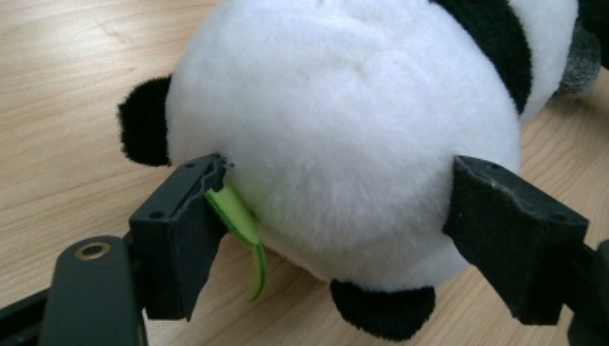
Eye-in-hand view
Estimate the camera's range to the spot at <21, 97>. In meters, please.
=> The spot at <21, 97> has a depth from the camera of 0.18 m.
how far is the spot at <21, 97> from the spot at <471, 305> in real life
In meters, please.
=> In the real scene, the spot at <471, 305> and the spot at <21, 97> are separated by 0.27 m, point to point.
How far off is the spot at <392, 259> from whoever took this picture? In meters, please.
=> From where the picture was taken, the spot at <392, 259> is about 0.11 m away.
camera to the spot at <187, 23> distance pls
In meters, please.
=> The z-distance from the camera to the spot at <187, 23> is 0.26 m.
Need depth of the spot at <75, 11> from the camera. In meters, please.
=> From where the picture was taken, the spot at <75, 11> is about 0.23 m away.
